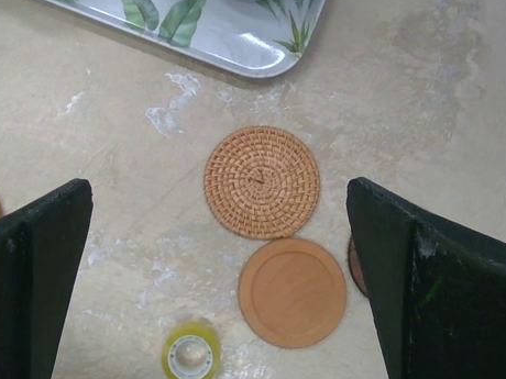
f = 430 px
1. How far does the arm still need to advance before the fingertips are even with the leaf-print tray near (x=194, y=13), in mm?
About 252 millimetres.
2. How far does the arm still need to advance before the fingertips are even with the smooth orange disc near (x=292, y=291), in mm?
About 46 millimetres.
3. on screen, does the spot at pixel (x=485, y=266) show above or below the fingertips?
Below.
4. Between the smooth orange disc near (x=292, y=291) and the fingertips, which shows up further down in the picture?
The smooth orange disc near (x=292, y=291).
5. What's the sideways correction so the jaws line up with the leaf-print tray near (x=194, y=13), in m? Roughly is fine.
0.02 metres to the left.
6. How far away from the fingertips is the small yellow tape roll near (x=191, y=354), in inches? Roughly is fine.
About 10 inches.
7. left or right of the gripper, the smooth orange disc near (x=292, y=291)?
Right.
